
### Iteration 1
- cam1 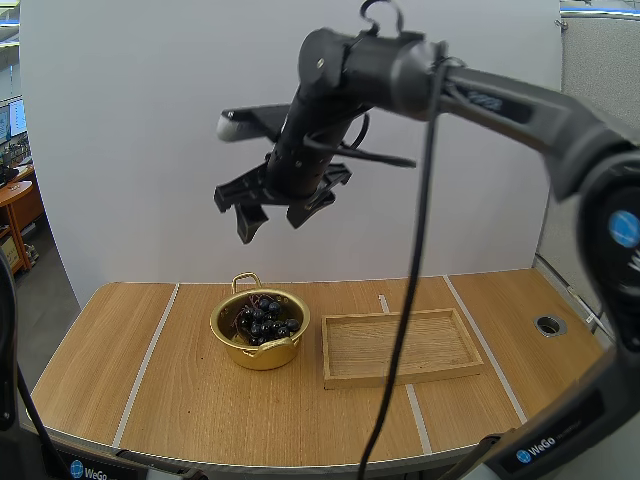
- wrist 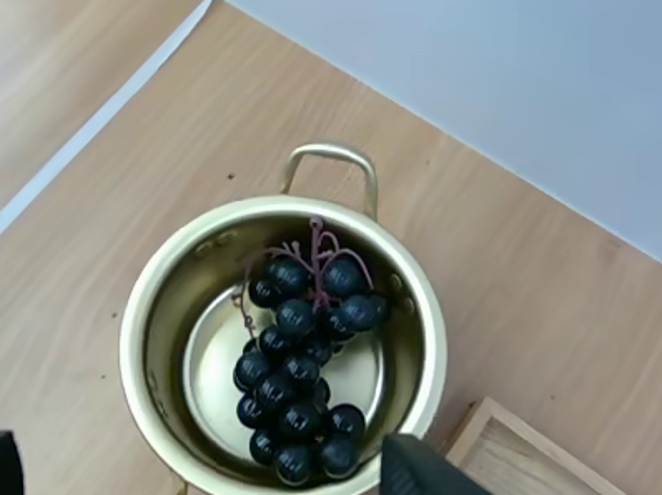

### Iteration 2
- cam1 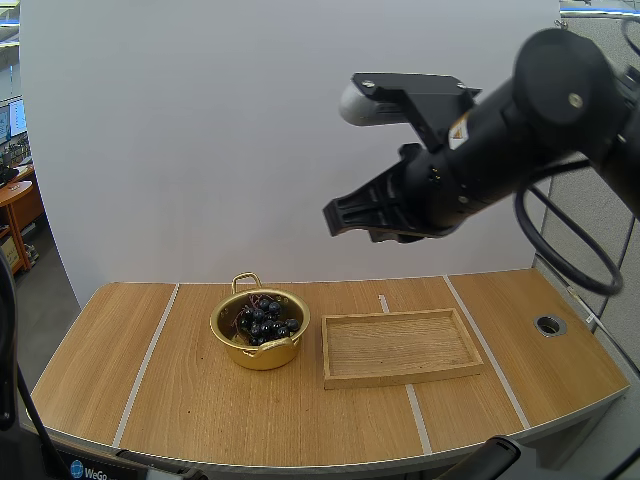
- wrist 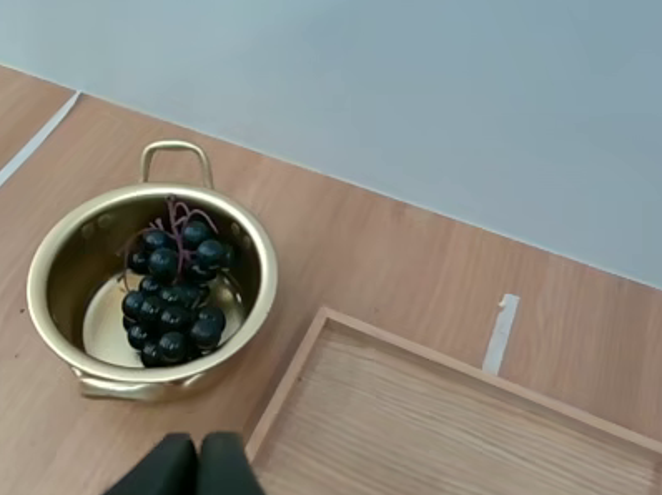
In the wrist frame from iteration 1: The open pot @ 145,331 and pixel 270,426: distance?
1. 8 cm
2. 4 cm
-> 1.
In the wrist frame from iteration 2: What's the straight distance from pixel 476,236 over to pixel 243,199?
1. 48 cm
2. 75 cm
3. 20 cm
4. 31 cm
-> 3.
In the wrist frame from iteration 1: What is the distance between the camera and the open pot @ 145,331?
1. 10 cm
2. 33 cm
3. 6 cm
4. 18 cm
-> 2.
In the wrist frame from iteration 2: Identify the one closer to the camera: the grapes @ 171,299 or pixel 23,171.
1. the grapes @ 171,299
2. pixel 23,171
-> 1.
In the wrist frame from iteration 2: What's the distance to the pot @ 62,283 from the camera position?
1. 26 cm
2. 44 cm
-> 2.
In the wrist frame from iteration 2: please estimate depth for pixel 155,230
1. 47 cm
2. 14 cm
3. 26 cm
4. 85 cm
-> 1.
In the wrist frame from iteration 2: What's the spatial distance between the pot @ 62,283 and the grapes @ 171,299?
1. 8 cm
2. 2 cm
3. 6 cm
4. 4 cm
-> 1.
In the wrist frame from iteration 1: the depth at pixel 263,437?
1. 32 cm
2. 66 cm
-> 1.
